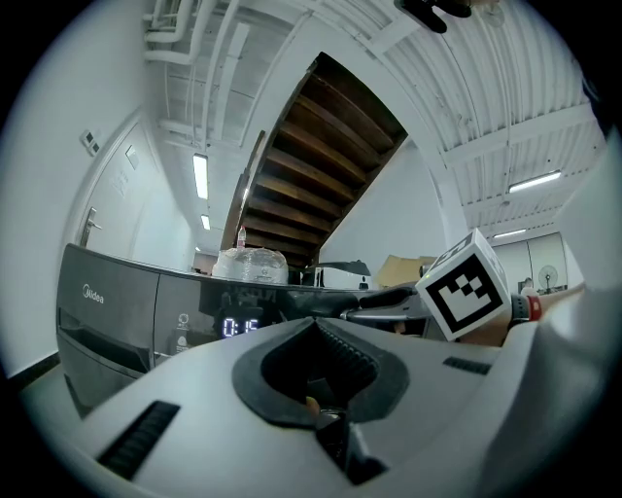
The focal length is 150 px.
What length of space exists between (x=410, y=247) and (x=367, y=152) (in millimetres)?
1093

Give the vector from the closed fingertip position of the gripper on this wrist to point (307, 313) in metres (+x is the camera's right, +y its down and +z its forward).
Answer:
(-0.012, 0.027, 0.057)

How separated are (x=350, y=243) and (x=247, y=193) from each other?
1366mm

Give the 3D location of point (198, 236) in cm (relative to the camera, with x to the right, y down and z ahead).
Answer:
(-315.1, -29.6, 352.6)

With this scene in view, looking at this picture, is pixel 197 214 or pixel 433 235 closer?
pixel 433 235

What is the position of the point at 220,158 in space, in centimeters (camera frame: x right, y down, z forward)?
(-137.7, -135.9, 181.1)

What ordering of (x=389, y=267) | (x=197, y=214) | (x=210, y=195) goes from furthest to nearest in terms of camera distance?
(x=197, y=214) > (x=210, y=195) > (x=389, y=267)

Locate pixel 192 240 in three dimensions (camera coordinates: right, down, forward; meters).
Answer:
(-3.229, -0.181, 3.375)

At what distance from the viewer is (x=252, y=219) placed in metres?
1.708

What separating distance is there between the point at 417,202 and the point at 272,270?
4.897ft

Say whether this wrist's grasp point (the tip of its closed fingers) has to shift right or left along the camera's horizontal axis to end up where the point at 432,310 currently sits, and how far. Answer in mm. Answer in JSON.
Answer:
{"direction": "right", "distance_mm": 98}

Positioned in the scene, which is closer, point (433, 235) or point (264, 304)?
point (264, 304)

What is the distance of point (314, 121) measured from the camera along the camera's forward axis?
3.533 ft

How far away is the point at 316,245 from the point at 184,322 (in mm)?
2214

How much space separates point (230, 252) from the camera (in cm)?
97.0

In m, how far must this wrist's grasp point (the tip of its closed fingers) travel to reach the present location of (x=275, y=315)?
0.078

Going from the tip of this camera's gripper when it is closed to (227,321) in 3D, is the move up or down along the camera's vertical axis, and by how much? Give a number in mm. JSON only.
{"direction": "down", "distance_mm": 28}

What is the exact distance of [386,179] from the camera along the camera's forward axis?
1.561m

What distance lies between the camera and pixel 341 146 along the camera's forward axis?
133.2cm

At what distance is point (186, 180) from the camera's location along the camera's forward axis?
2144 millimetres

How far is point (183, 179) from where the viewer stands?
2.103 metres

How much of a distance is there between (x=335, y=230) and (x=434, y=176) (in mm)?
1658

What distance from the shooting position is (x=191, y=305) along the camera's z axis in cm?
12.4

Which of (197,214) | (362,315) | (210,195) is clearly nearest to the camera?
(362,315)

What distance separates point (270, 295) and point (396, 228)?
1.574 metres

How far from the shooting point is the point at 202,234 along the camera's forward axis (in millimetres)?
3575

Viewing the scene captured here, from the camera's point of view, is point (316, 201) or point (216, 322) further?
point (316, 201)
